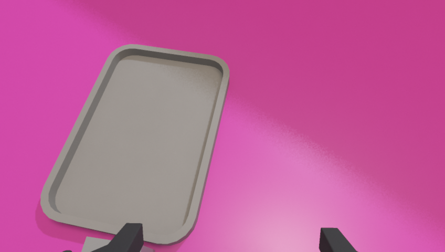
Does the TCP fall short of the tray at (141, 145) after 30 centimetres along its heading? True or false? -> false
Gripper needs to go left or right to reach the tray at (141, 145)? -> I'd say left.
